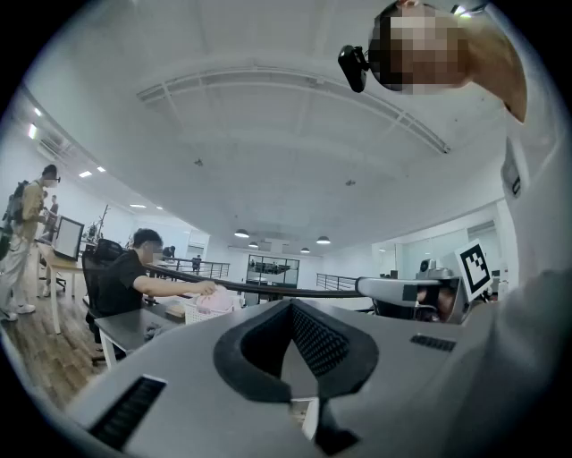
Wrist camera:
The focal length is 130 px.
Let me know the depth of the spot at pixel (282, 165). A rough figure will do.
2.9 m
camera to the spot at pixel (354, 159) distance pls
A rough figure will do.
2.5 m
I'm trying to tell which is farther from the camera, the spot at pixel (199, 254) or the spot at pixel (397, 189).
the spot at pixel (199, 254)
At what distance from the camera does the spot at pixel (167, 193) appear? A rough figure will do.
2.4 m
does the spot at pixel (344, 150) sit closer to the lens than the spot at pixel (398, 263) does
yes
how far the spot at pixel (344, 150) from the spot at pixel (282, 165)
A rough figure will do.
1.4 m
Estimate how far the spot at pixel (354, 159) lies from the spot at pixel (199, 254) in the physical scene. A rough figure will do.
6.1 m
